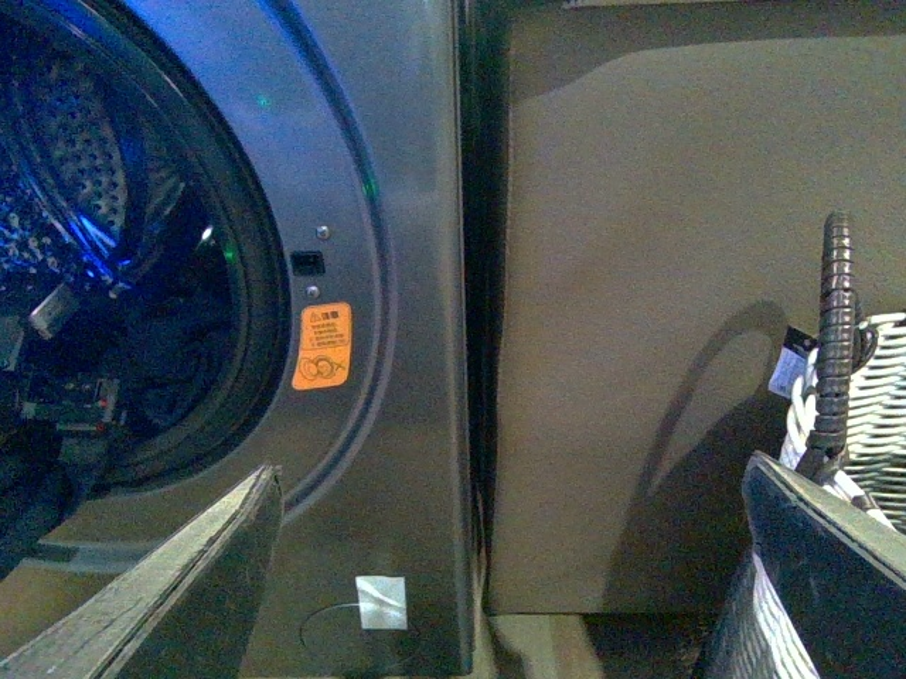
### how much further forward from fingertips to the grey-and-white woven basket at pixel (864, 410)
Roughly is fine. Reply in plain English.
Counting only the direction the gripper points, the grey-and-white woven basket at pixel (864, 410) is ahead of the jaw tips by 21 cm.

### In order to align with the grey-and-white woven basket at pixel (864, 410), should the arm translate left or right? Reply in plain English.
The side of the gripper that the grey-and-white woven basket at pixel (864, 410) is on is the right.

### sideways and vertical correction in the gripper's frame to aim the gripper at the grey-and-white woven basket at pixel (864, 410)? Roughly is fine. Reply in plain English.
The in-plane displacement from the gripper axis to the grey-and-white woven basket at pixel (864, 410) amounts to 25 cm right and 14 cm down.

